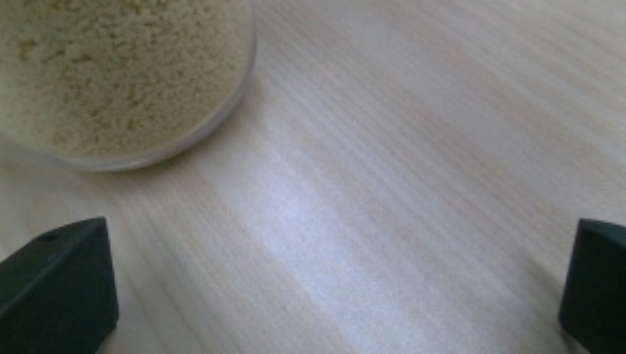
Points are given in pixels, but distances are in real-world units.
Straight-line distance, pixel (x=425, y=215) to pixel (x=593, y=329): 65 mm.
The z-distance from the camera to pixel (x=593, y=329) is 91 mm.
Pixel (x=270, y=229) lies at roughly 148 mm from the camera.
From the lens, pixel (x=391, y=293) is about 137 mm away.
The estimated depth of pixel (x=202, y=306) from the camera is 135 mm.
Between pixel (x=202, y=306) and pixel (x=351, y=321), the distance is 44 mm.
